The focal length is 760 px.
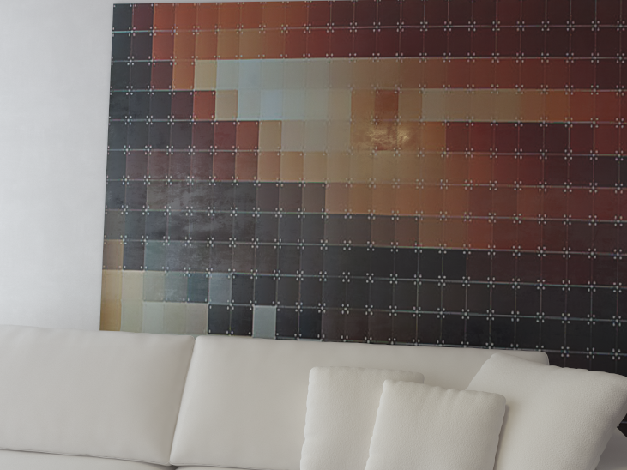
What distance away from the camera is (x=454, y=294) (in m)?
3.40

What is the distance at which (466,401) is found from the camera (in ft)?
7.59

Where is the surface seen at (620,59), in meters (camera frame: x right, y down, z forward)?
(1.35, -0.77, 3.29)

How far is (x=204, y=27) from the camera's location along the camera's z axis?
3.59m

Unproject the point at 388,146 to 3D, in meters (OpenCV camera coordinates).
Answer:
(0.34, -0.40, 3.45)

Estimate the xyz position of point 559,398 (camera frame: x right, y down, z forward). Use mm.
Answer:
(718, 476, 2226)

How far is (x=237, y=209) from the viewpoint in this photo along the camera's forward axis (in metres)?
3.56

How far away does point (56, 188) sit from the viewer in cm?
372

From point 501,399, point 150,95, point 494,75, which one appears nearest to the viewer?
point 501,399

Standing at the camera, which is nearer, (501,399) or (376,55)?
(501,399)

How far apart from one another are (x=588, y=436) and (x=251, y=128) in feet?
6.81

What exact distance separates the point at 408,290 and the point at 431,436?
1.22 m

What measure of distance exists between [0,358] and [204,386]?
81 cm

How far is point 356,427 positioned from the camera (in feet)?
8.01

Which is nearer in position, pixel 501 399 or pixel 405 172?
pixel 501 399

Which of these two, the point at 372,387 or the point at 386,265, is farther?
the point at 386,265

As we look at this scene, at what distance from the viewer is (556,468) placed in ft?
6.81

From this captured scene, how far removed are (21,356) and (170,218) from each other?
987 millimetres

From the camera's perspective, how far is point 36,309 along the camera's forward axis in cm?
373

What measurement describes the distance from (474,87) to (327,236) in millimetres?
947

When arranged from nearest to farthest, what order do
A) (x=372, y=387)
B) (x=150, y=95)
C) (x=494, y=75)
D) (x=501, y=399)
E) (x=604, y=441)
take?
(x=604, y=441) → (x=501, y=399) → (x=372, y=387) → (x=494, y=75) → (x=150, y=95)

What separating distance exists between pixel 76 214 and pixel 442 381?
200 cm

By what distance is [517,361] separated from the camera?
2.54 meters
